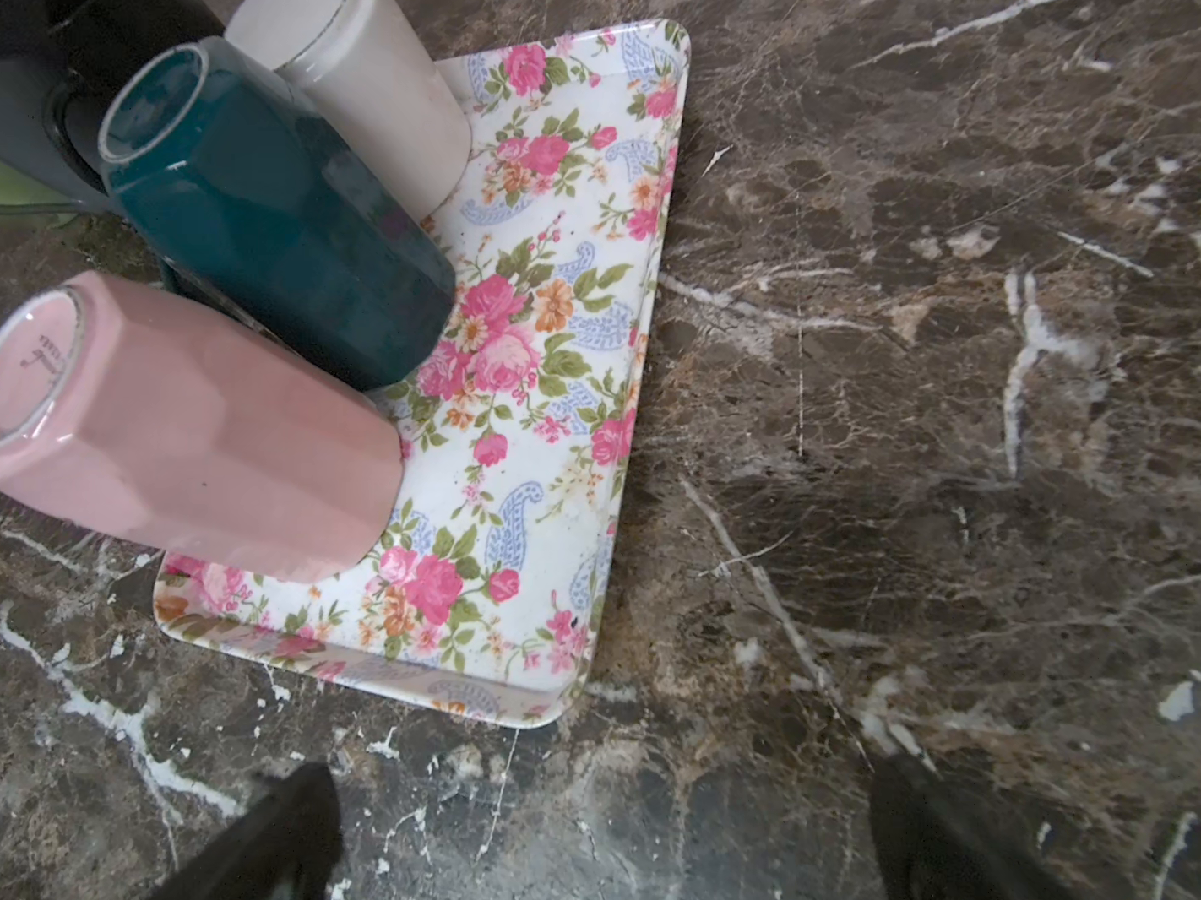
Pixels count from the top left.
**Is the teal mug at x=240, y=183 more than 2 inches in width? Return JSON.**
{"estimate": true}

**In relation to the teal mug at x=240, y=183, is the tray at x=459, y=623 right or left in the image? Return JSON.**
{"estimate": "right"}

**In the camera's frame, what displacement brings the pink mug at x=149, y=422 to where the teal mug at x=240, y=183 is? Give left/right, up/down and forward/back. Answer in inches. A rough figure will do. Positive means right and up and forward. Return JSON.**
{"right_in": 0, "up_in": 3, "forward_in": 1}

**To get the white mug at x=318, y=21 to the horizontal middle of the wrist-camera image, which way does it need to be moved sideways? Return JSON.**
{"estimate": "right"}

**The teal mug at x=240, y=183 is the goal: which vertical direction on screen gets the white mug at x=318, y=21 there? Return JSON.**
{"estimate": "down"}

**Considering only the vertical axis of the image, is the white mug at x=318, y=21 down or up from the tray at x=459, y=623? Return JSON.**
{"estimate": "up"}

